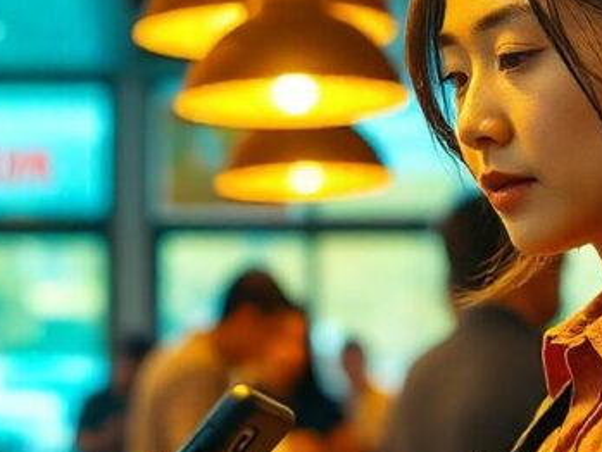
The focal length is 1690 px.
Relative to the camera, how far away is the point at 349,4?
3233 mm

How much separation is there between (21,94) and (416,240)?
115 inches

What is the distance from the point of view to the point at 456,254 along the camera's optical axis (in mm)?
3432

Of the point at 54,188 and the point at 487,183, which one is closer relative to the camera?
the point at 487,183

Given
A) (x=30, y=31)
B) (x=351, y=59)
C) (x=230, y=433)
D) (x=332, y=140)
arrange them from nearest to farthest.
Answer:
(x=230, y=433)
(x=351, y=59)
(x=332, y=140)
(x=30, y=31)

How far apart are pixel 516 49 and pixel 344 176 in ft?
8.17

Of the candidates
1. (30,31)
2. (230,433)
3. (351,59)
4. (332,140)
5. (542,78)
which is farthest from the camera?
(30,31)

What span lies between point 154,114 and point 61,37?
60.5 inches

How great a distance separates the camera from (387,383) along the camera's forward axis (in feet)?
38.6

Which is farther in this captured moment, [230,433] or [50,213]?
[50,213]

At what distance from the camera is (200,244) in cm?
1161

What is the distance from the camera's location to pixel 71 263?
11.6 meters

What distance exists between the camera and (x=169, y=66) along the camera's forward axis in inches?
442

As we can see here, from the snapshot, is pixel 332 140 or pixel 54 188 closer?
pixel 332 140

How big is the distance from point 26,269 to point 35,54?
1541mm

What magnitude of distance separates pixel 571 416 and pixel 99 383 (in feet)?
33.4

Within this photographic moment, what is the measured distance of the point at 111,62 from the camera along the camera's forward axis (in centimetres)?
1122

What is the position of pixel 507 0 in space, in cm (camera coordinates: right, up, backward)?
(16, 17, -132)

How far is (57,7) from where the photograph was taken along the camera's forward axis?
946cm

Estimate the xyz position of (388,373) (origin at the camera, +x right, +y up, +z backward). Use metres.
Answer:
(0.61, -1.02, -11.76)

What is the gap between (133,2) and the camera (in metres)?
9.22

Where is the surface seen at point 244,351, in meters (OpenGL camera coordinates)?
(-0.17, -0.38, -5.15)

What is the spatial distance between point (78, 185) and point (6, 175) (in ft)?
1.66
